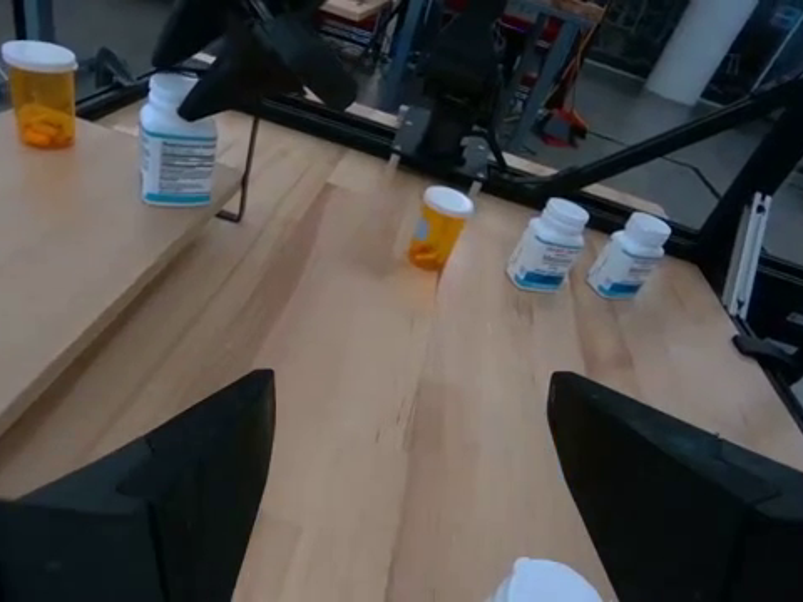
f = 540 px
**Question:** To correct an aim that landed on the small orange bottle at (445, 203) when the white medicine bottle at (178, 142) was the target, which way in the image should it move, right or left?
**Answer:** left

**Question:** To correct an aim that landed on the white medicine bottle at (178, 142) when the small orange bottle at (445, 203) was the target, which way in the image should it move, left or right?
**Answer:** right

